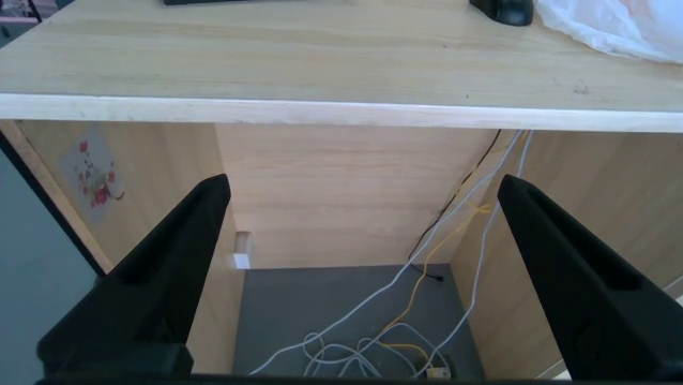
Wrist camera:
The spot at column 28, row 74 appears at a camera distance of 24.8 cm.
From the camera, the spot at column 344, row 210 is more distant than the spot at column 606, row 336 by 94.7 cm.
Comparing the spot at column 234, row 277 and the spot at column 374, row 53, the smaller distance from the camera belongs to the spot at column 374, row 53.
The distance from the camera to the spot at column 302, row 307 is 110.5 cm.
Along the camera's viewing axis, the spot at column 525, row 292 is 85.9 cm out.
